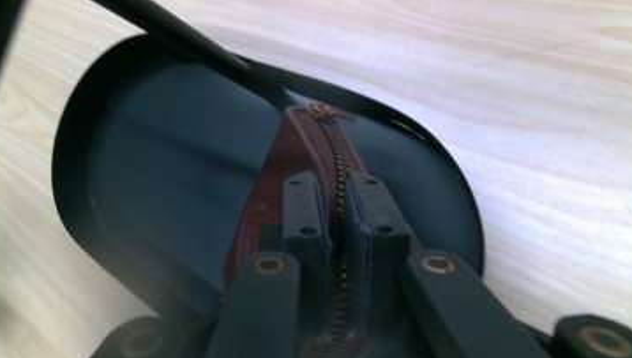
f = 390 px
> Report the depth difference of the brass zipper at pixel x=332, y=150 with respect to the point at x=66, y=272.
around -0.157 meters
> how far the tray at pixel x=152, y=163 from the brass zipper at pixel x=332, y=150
around 0.184 meters
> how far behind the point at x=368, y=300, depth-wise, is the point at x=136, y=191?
around 0.188 meters
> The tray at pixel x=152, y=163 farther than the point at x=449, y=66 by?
around 0.067 meters
